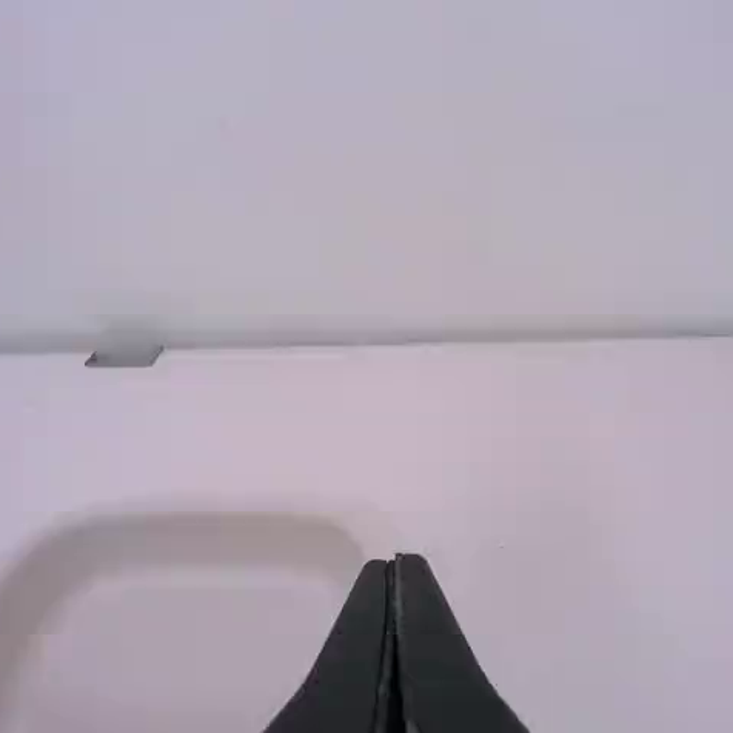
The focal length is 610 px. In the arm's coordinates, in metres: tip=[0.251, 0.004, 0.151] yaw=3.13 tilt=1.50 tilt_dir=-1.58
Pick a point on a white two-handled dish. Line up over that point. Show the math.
White two-handled dish: pixel (148, 612)
Where the gripper would land: below the image
Offset right in the image ≈ -0.135 m
Offset up in the image ≈ 0.146 m
Image right, in the arm's axes = (cos(yaw), sin(yaw)) = (cos(3.13), sin(3.13)) = (-1.000, 0.012)
Image up, in the arm's axes = (-sin(yaw), cos(yaw)) = (-0.012, -1.000)
Move = offset right * image right + offset up * image up = -0.135 * (-1.000, 0.012) + 0.146 * (-0.012, -1.000) = (0.133, -0.148) m
New position = tip + move = (0.251, 0.004) + (0.133, -0.148) = (0.384, -0.144) m
Length of the move = sqrt(0.133^2 + (-0.148)^2) = 0.199 m
Lined up before the move (within 0.02 m)? 0.199 >= 0.02, so no
